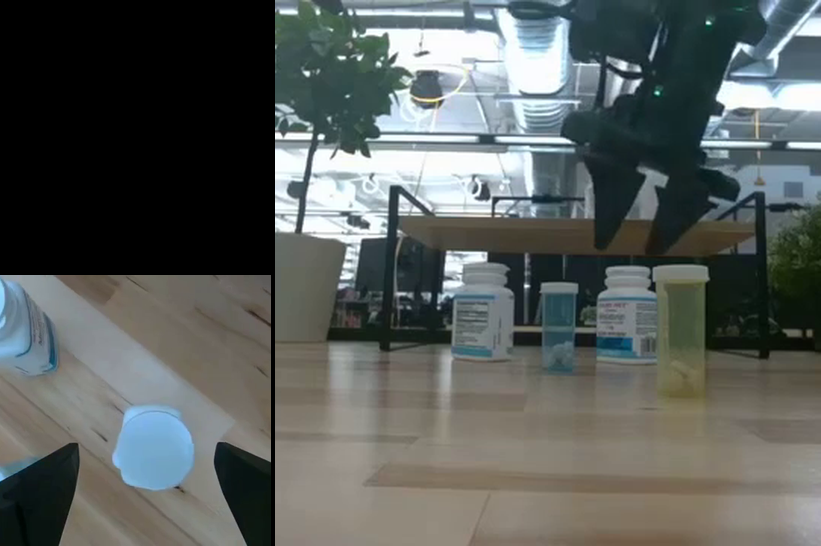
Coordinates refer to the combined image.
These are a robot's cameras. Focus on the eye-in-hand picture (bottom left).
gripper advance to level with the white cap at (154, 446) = 0.01m
